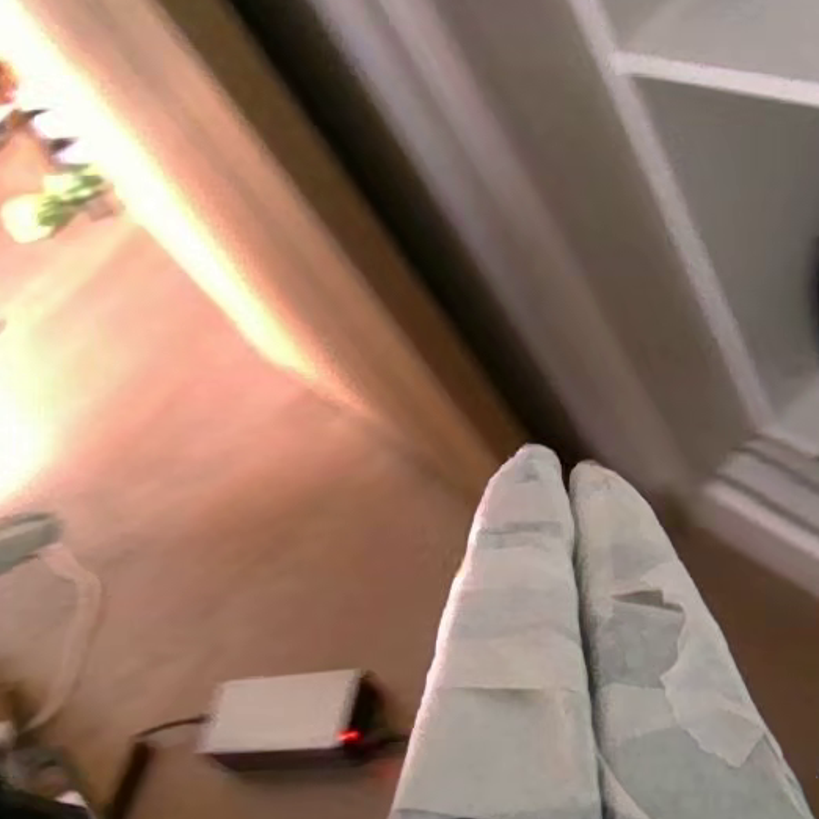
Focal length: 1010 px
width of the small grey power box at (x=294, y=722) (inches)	4.2
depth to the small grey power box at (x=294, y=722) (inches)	46.3
